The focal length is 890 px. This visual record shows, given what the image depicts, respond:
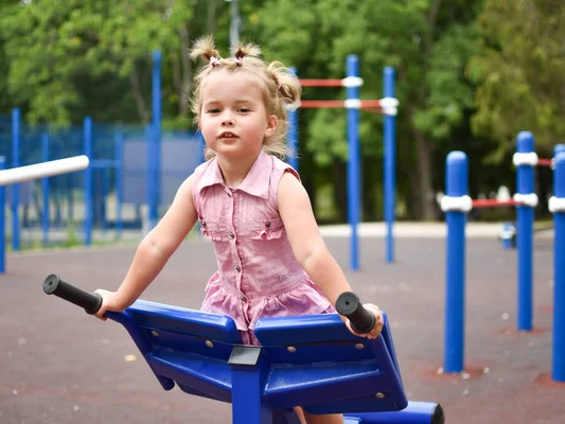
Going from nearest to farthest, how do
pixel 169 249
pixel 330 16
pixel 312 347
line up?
pixel 312 347
pixel 169 249
pixel 330 16

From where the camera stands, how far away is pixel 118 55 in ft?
82.8

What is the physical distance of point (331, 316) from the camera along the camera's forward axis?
1.98 metres

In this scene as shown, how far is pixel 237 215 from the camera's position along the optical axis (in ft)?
7.78

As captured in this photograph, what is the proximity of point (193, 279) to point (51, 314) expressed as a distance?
9.34 feet

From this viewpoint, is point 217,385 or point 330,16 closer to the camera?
point 217,385

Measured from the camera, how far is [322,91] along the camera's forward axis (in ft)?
91.3

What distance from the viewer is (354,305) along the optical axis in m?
1.74

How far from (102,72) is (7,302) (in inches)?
733

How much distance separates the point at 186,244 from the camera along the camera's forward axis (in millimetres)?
15911

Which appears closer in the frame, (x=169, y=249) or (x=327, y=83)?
(x=169, y=249)

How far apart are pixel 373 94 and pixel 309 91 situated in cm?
269

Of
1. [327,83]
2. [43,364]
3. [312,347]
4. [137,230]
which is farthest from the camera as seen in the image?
[137,230]

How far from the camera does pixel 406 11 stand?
25.1m

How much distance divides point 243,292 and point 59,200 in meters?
16.0

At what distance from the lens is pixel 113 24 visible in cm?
2500

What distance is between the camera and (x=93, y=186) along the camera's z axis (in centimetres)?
1850

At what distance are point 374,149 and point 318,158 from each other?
2135 millimetres

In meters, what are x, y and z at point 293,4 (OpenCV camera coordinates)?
(0.31, -6.06, 26.17)

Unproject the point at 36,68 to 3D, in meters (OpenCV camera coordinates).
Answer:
(-6.81, -3.98, 24.79)

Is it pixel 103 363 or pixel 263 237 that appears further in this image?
pixel 103 363

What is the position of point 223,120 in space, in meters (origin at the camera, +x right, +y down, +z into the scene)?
(-0.15, -0.23, 2.26)

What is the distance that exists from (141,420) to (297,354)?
77.8 inches
